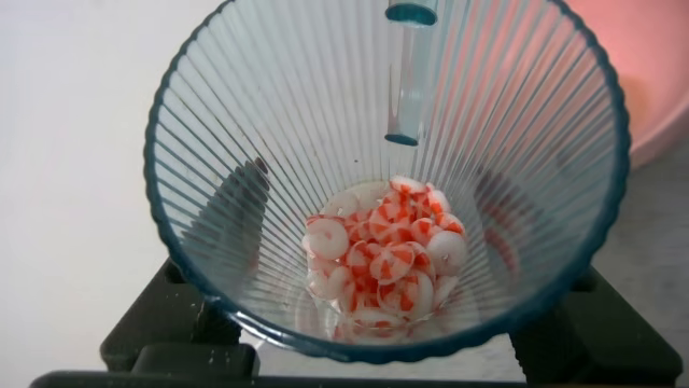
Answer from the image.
Which is nearer in depth, the surface at (151,345) or the surface at (164,37)?
Answer: surface at (151,345)
Tell me how far into the scene the surface at (45,57) sits, measured from the camera. Use m. Leave out the unit.
Answer: 0.440
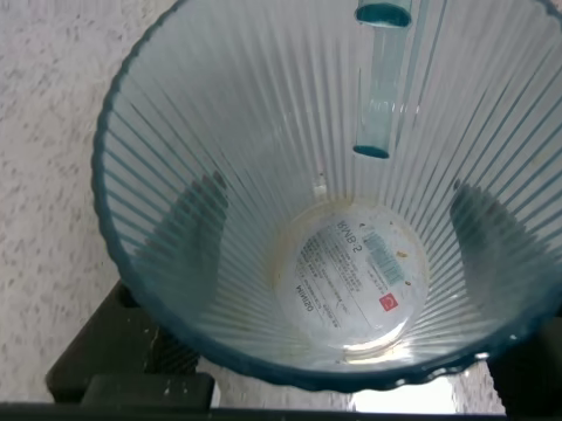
Tell me how far into the scene the surface at (82,154) sits, measured from the camera. Use m. Leave out the unit.
Answer: 0.244
